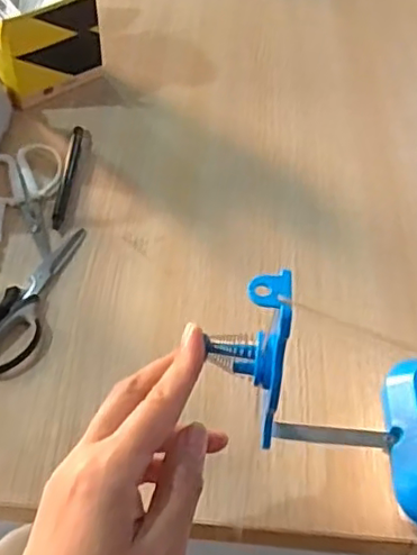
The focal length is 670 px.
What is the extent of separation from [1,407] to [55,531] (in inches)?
7.05

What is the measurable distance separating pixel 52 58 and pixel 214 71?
17.5cm

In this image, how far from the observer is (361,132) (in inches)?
25.92

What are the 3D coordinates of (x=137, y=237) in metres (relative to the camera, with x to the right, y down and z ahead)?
(-0.059, -0.033, 0.549)

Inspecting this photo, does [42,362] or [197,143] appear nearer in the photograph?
[42,362]

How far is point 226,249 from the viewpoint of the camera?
54.1cm

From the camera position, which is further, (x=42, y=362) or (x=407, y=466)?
(x=42, y=362)

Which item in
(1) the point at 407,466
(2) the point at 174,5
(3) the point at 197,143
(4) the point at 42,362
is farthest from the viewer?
(2) the point at 174,5

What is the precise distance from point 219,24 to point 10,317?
0.49m

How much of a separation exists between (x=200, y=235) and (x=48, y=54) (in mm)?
263

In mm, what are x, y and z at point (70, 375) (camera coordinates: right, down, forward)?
(-96, 68, 463)

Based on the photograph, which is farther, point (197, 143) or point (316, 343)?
point (197, 143)

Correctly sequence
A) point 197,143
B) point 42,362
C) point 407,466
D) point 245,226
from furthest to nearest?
point 197,143 → point 245,226 → point 42,362 → point 407,466

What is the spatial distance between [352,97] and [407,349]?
316 millimetres

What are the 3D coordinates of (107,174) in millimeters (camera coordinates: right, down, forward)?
(-93, -94, 606)

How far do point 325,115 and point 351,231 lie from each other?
0.17m

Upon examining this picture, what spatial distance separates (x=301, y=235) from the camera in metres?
0.56

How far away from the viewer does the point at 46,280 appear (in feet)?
1.68

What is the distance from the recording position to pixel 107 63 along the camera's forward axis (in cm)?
72.1

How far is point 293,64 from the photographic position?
733 millimetres

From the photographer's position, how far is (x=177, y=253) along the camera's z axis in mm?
539

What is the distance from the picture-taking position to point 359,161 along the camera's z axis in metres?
0.63

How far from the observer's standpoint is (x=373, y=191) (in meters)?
0.60
